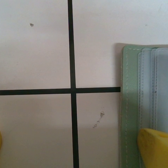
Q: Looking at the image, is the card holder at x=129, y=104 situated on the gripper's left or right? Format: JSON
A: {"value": "right"}
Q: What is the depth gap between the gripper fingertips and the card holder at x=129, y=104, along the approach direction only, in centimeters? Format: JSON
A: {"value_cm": 1.5}
